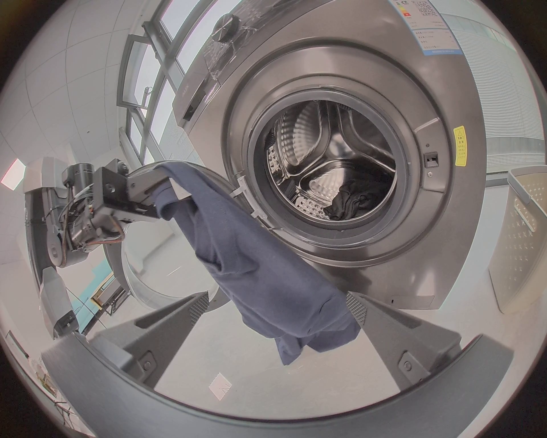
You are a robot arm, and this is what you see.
Input: How much farther off is the point at <149, 152> than the point at <257, 144>?
Output: About 196.0 cm.
Input: Out of the point at <329, 263> and the point at <214, 320>, which one is the farther away?
Output: The point at <214, 320>.
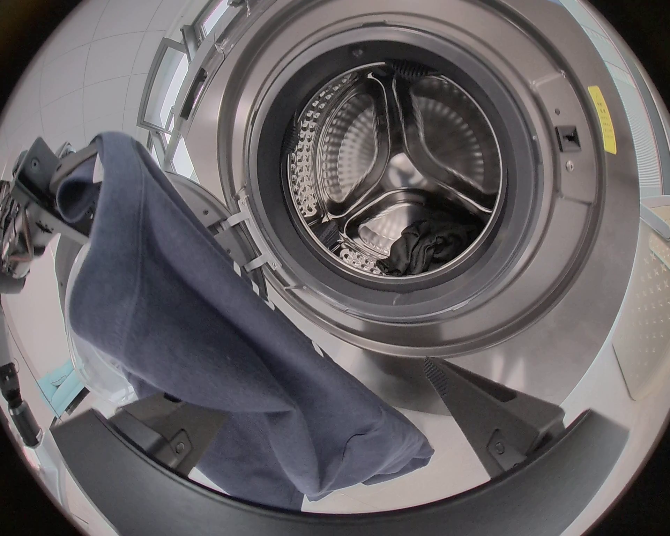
Input: How much farther off is the point at <332, 177> than the point at <261, 267>?
Output: About 19.0 cm.
Input: Out of the point at <469, 212> and the point at <425, 327>, which one is the farther away?
Output: The point at <469, 212>.
